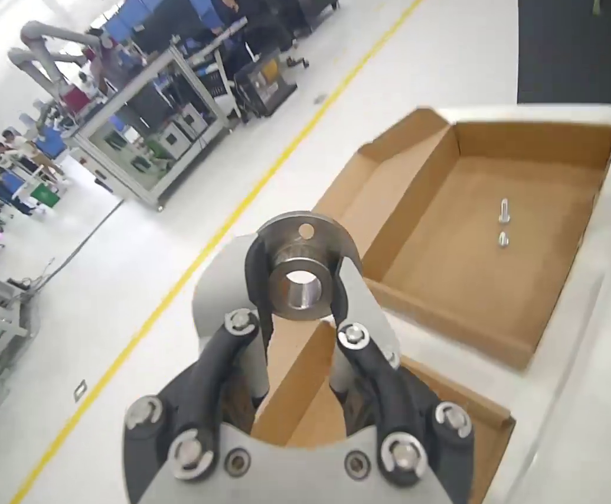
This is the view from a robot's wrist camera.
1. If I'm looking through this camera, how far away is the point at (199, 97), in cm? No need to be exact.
294 cm
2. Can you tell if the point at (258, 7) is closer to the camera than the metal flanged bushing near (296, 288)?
no
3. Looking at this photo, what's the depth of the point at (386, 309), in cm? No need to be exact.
41 cm
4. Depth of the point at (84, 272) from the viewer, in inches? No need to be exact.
118 in
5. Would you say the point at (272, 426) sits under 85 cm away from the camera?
yes
